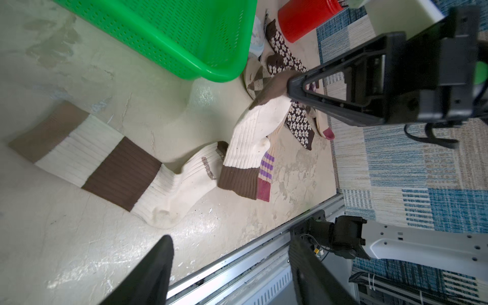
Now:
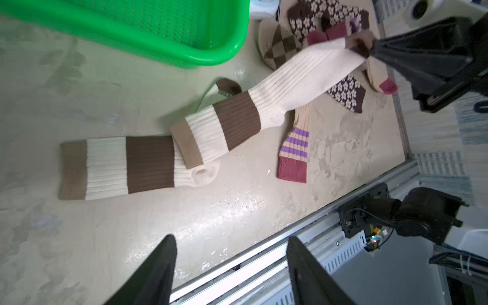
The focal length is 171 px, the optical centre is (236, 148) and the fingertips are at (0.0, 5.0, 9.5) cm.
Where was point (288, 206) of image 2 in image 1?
[252, 222]
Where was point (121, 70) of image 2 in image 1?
[117, 61]
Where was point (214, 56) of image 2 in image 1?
[219, 73]
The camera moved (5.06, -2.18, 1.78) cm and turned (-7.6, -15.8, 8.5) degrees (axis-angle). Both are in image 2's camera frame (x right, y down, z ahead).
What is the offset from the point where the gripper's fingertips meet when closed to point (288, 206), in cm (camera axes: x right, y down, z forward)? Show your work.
In image 1: (252, 222)
Lens distortion: small
Corrected for the turn = (252, 222) rotated by (7.6, 15.8, -8.5) degrees = (310, 194)
Disparity in x = 310 - 288 = 22 px
Pixels from centre = 310 - 236 = 74 px
Depth = (focal length * move right - pixels from centre * move ahead) / disparity = (171 * 5.06 - 74 * 1.78) / 22 = (865.26 - 131.72) / 22 = 733.54 / 22 = 33.3 cm
Right of the camera ≈ 10.1 cm
Down from the camera ≈ 10.7 cm
From the fingertips = (right, down, depth) - fingertips = (10.1, 10.7, 33.3) - (0.0, 5.0, 9.5) = (10.1, 5.7, 23.8) cm
Would the fingertips close on that exact spot? no
